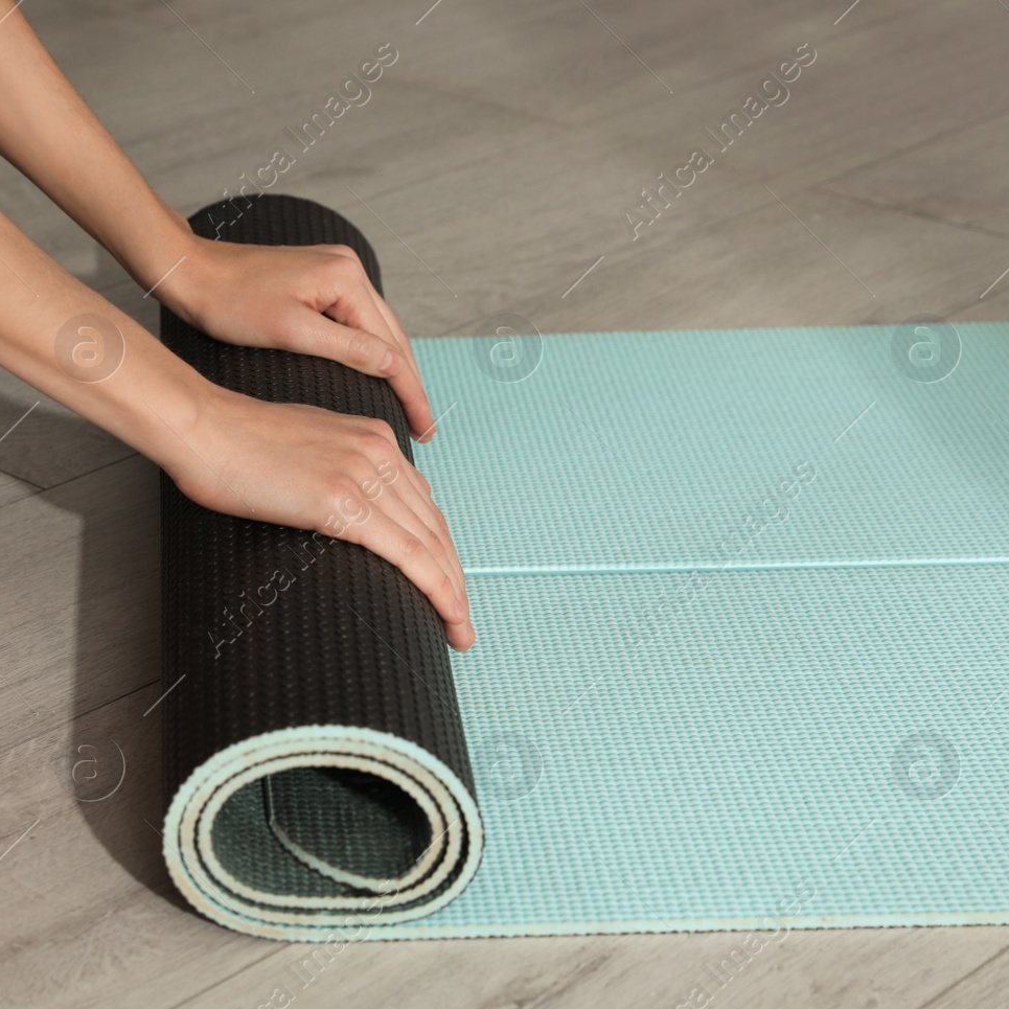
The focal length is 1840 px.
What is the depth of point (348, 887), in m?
1.238
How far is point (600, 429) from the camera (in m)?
1.720
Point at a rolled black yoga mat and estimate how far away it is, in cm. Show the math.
Location: (306, 677)
Opposite edges: (256, 200), (331, 932)
Size in pixels = √((331 − 256)² + (932 − 200)²) = 736 px
Actual size ≈ 49.0 cm
Depth = focal length × actual size / size in pixels = 1840 × 49.0 / 736 = 122.5 cm
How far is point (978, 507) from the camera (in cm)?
160.7
